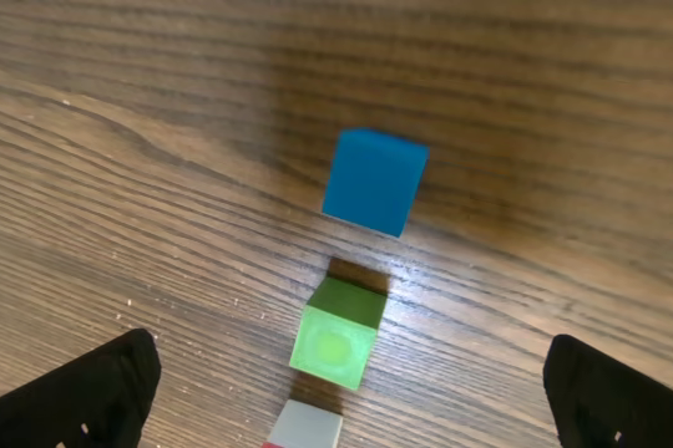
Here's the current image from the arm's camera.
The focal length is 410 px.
In camera coordinates, the blue cube located at (379, 161) has a depth of 12 cm.
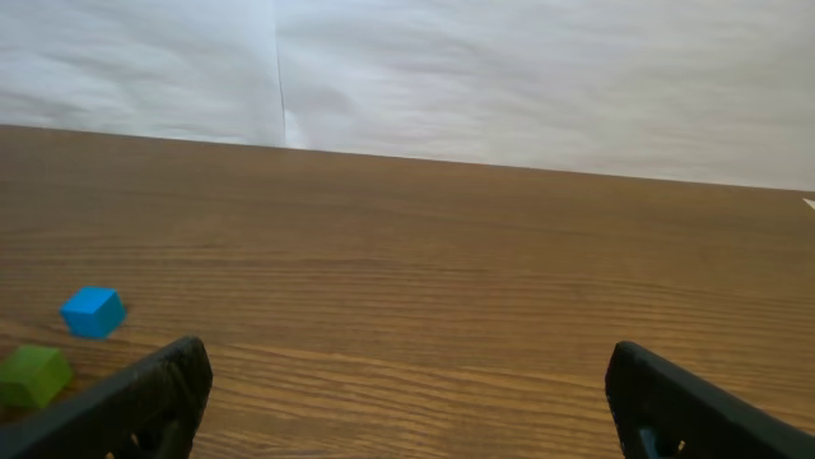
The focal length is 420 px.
In camera coordinates, the green cube located at (35, 370) has a depth of 26 cm.
